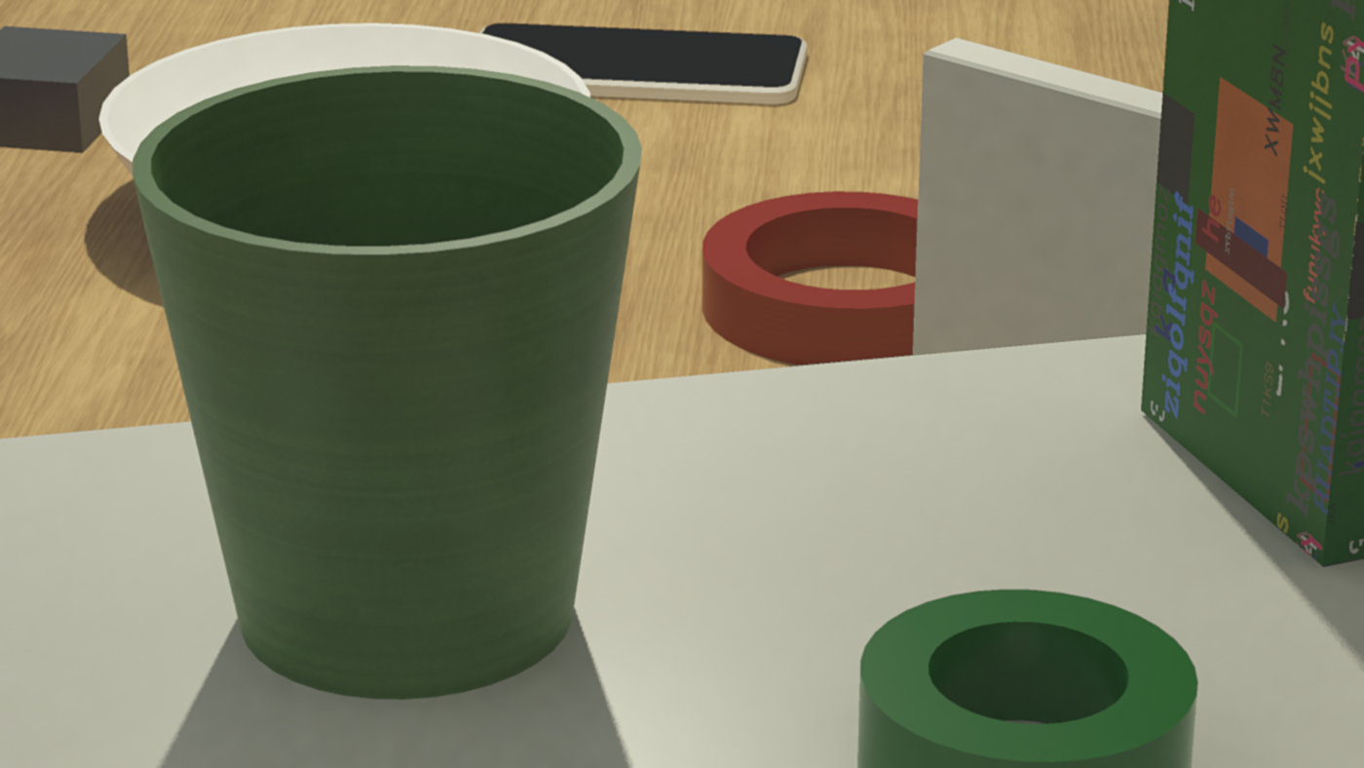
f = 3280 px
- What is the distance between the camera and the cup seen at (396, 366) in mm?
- About 515 mm.
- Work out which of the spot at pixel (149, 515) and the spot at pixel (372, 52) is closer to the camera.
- The spot at pixel (149, 515).
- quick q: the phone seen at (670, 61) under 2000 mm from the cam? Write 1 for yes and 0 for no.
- 1
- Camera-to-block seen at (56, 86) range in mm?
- About 1336 mm.
